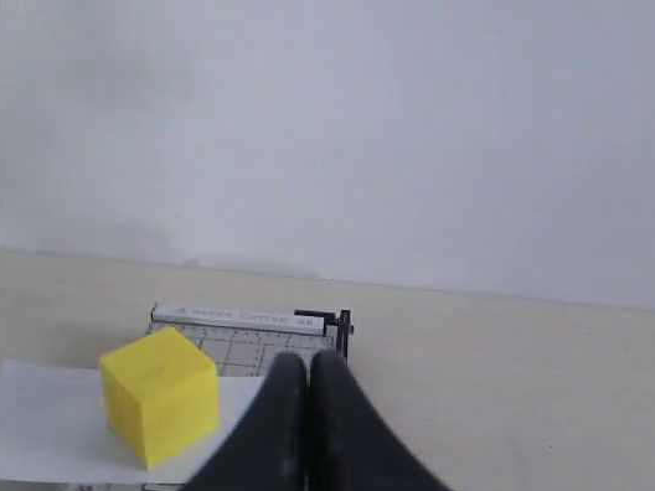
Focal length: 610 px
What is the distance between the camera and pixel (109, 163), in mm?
667
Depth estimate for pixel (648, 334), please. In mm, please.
660
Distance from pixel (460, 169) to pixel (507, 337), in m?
0.181
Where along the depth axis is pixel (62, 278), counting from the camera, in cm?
70.1
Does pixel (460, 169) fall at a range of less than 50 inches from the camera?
Yes.
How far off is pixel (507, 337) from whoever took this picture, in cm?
64.3
